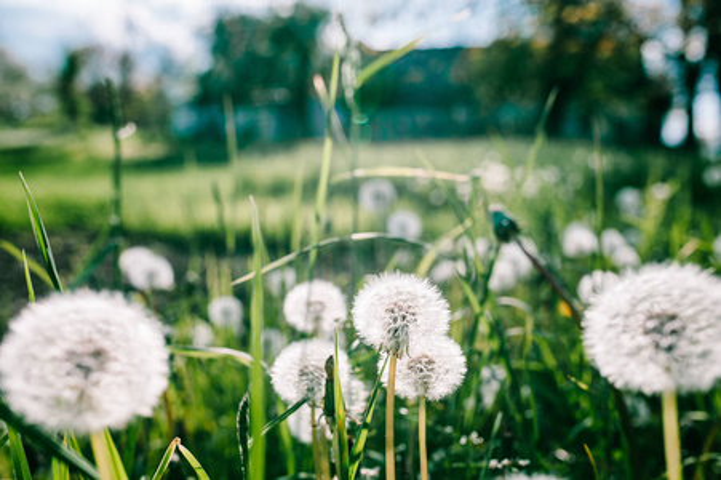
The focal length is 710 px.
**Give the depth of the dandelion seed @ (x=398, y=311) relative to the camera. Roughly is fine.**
about 31 centimeters

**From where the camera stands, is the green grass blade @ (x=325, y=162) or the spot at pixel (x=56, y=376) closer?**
the spot at pixel (x=56, y=376)

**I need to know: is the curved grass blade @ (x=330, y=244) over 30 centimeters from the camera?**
yes

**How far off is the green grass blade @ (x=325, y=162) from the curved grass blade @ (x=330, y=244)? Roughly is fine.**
about 5 centimeters

